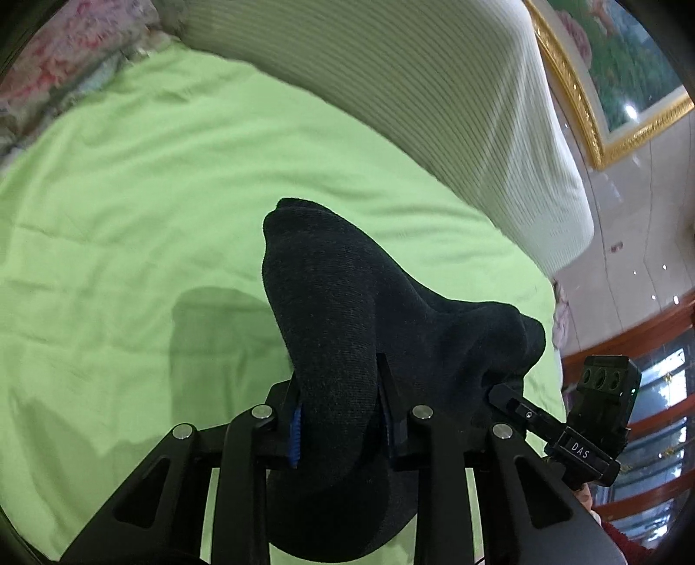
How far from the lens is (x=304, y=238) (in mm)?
113

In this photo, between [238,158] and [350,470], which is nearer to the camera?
[350,470]

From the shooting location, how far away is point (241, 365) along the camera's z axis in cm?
17.9

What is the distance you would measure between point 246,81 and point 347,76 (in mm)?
134

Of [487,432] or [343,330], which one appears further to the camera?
[343,330]

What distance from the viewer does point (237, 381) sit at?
0.173 m

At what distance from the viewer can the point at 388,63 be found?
248 mm

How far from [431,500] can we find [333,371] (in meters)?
0.057

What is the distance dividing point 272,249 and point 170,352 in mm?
115

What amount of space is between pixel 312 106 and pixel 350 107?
5.3 centimetres

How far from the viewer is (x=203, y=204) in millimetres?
202

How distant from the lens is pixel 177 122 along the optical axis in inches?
7.93

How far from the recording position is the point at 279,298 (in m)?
0.106

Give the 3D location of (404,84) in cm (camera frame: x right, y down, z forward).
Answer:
(7.5, -26.0, 26.9)

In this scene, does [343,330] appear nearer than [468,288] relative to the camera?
Yes

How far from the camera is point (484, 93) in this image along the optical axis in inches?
9.75

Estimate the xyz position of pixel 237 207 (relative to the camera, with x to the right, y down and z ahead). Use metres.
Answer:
(-0.096, -0.070, 0.217)
